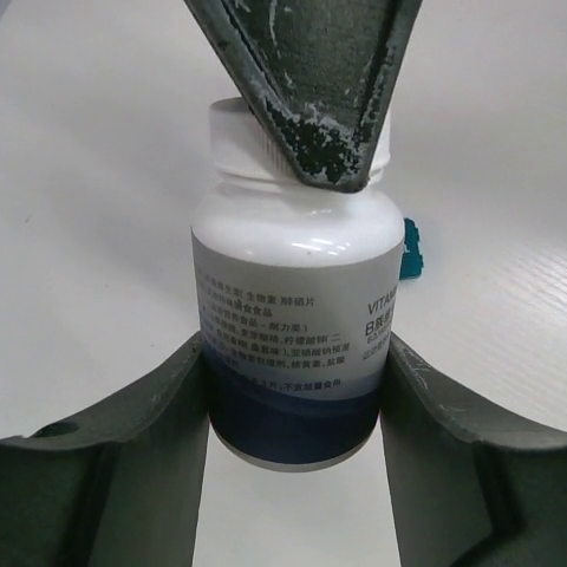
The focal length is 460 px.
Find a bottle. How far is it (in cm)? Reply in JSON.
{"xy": [297, 262], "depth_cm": 8.9}
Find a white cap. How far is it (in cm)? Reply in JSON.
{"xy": [245, 152], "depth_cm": 8.6}
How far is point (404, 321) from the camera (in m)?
0.316
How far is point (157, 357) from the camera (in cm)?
36.6
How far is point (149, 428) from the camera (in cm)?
8.4
